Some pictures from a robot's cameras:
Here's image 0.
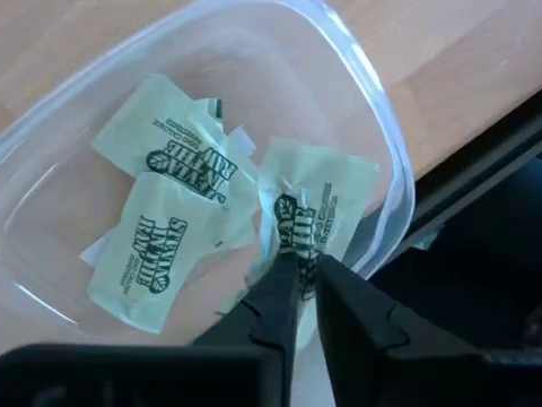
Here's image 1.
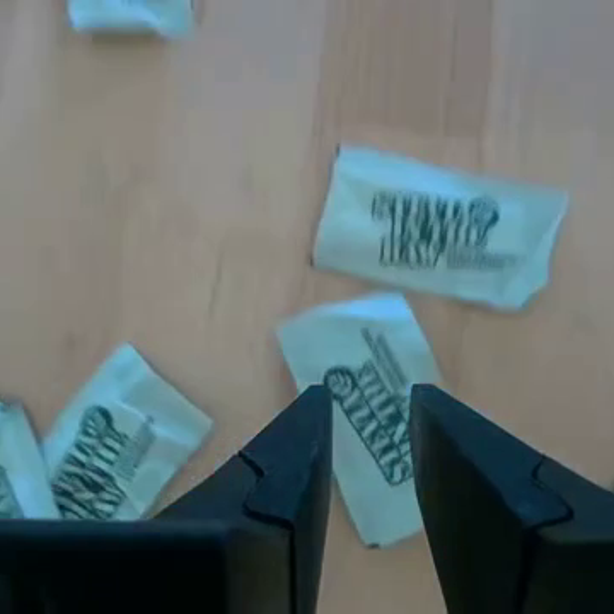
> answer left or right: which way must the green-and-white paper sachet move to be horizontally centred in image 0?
right
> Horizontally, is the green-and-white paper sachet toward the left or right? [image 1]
right
